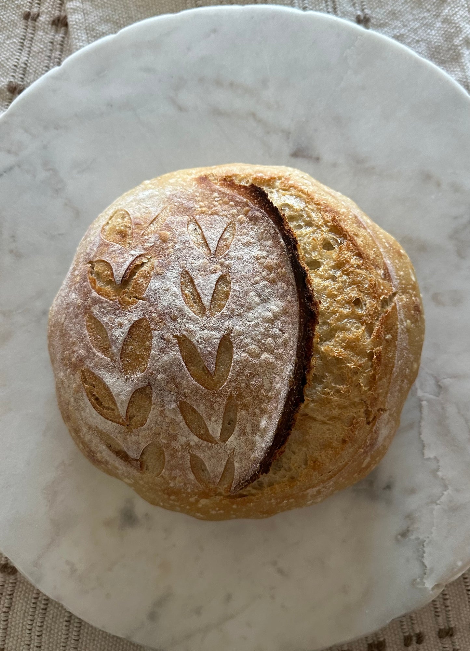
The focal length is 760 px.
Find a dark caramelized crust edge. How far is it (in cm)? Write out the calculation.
Location: (303, 321)
Edges: (261, 189), (269, 467)
Span in the image = sqrt((269 - 261)^2 + (467 - 189)^2) = 278 px
Real span: about 15.5 cm
Distance from the camera = focal length * real span / span in the image = 760 * 15.5 / 278 = 42.4 cm
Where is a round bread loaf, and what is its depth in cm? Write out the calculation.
Location: (236, 342)
Edges: (51, 360), (421, 318)
Span in the image = sqrt((421 - 51)^2 + (360 - 318)^2) = 372 px
Real span: about 21.7 cm
Distance from the camera = focal length * real span / span in the image = 760 * 21.7 / 372 = 44.3 cm
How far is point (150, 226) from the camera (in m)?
0.463
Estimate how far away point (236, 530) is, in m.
0.510
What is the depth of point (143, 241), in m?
0.459
